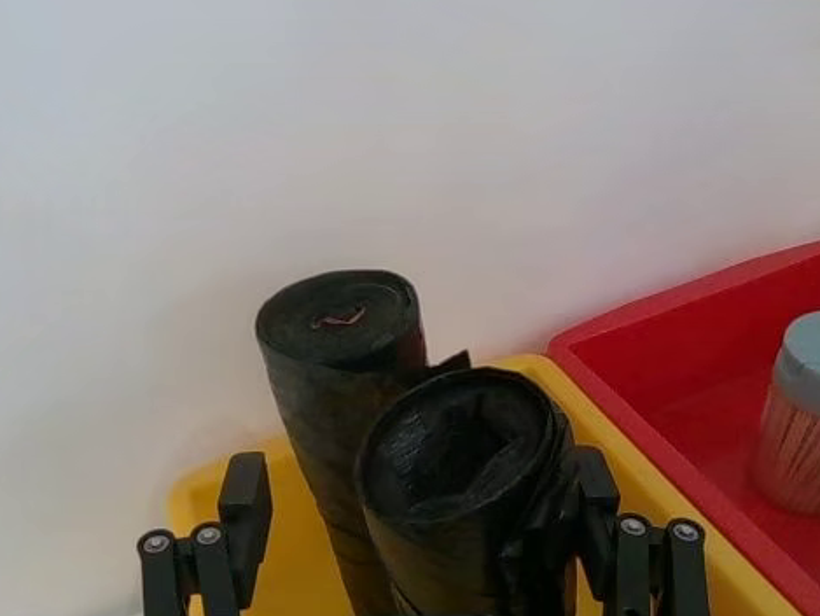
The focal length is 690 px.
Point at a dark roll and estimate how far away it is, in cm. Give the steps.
Pixel: (453, 518)
Edges: (363, 499), (564, 496)
Size in the image = √((564 - 363)² + (499 - 496)²) = 201 px
Actual size ≈ 4.5 cm
Depth = focal length × actual size / size in the image = 690 × 4.5 / 201 = 15.4 cm
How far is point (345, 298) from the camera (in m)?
0.205
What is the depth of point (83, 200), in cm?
23.0
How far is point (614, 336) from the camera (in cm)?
33.6
